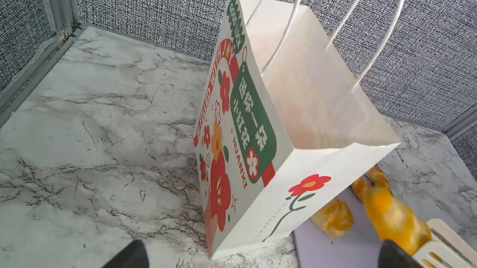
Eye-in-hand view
<question>In the wrist camera's image, what's the vertical gap between the lilac tray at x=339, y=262 and the gripper's pointing direction? Roughly is fine. Reply in plain English.</question>
<answer>Moving 288 millimeters down aligns it.</answer>
<question>In the wrist camera's image, what's the vertical gap between the white paper bag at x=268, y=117 and the gripper's pointing direction? Roughly is fine. Reply in plain English.</question>
<answer>Moving 6 millimeters up aligns it.</answer>
<question>How far to go forward till I'm level with the lilac tray? Roughly is fine. Reply in plain English.</question>
<answer>About 184 millimeters.</answer>
<question>Should the end effector go left or right so it's aligned with the lilac tray? Reply in plain English.</question>
<answer>Going by the photo, right.</answer>
<question>What advance is still needed to bring the fingertips level with the white paper bag? Roughly is fine. Reply in plain English.</question>
<answer>I'd say 99 millimeters.</answer>
<question>To get my fingers lined up with the white paper bag, which way and how far do I move sideways? Roughly is fine. Reply in plain English.</question>
<answer>About 8 millimeters to the right, I think.</answer>
